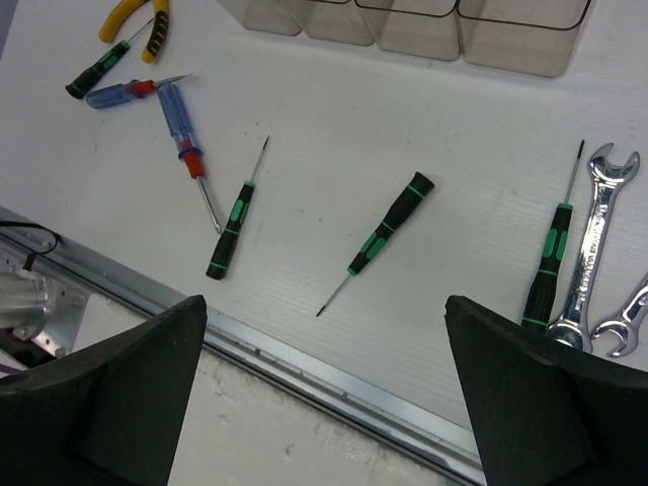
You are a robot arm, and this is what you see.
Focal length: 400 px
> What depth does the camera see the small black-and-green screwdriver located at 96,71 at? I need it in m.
0.484
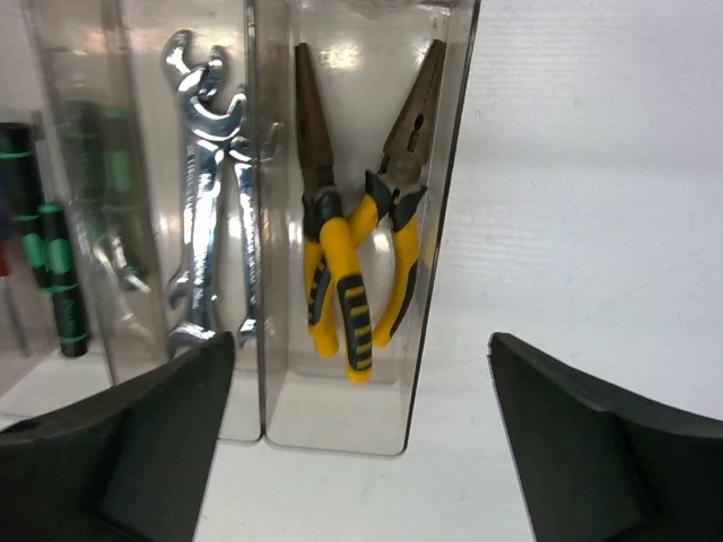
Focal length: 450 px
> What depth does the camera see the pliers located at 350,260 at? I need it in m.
0.219
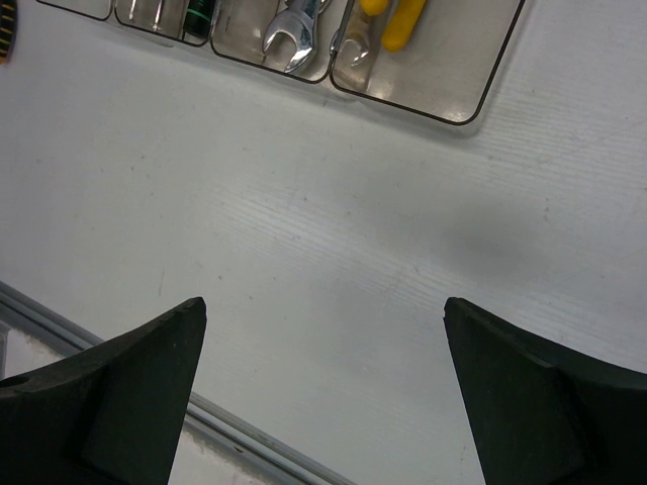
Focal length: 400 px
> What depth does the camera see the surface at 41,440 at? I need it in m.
0.064
